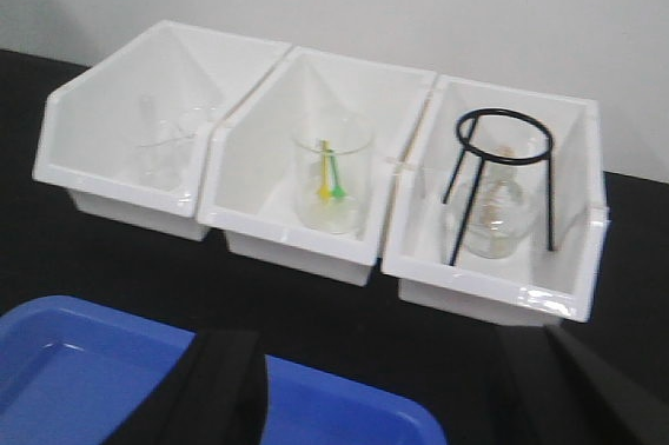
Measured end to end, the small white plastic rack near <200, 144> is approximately 477 mm.
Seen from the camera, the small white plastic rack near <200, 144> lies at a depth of 491 mm.
